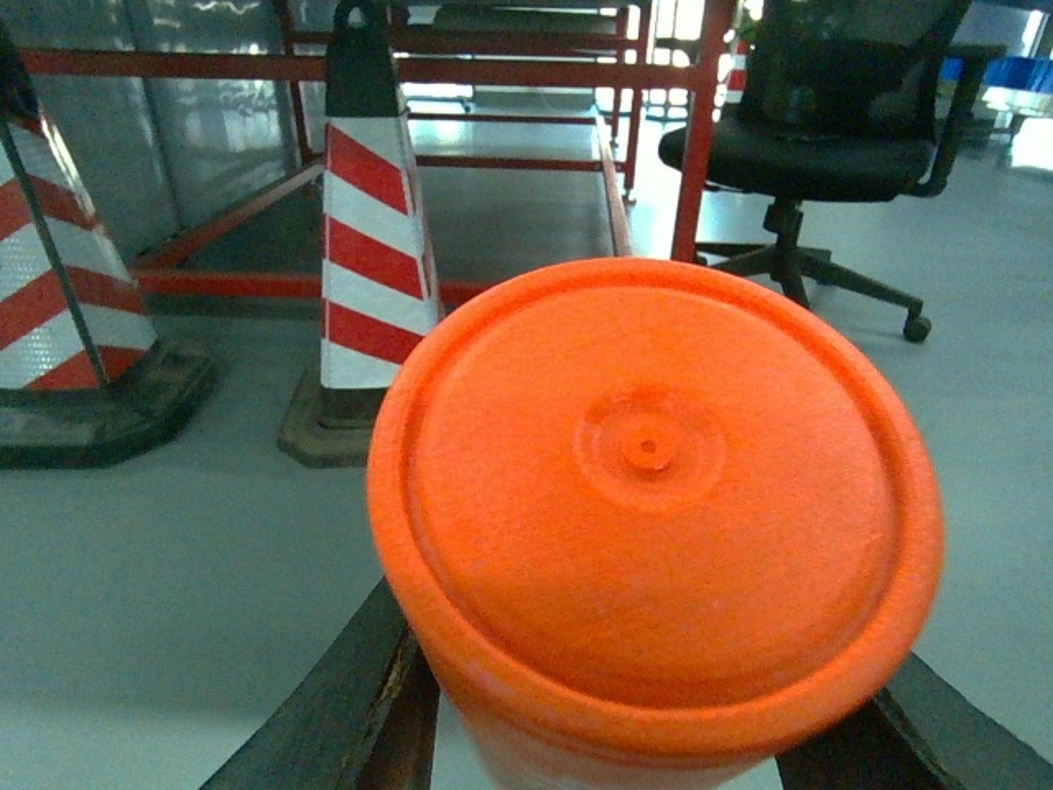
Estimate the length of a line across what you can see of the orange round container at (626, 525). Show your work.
Real size ≈ 5.1 cm
Endpoints: (412, 632), (894, 392)
Size in pixels = √((894 − 412)² + (632 − 392)²) = 538 px
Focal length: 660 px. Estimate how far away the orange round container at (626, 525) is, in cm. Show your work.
Depth = focal length × real size / size in pixels = 660 × 5.1 / 538 = 6.3 cm
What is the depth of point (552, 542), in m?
0.061
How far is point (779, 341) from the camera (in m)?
0.066
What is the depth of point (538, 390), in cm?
6.3
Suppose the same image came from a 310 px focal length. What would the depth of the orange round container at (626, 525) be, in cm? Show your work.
Depth = focal length × real size / size in pixels = 310 × 5.1 / 538 = 2.9 cm
